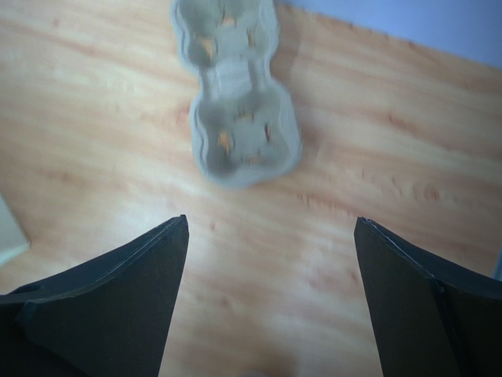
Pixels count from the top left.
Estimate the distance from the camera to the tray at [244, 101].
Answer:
13.6 inches
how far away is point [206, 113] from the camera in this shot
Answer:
13.6 inches
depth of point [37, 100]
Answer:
15.6 inches
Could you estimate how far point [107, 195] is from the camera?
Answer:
15.1 inches
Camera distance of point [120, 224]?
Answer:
15.0 inches
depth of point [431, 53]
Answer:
14.0 inches
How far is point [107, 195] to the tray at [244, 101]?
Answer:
7.3 inches
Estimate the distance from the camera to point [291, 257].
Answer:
14.3 inches
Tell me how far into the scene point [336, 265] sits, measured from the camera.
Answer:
14.1 inches
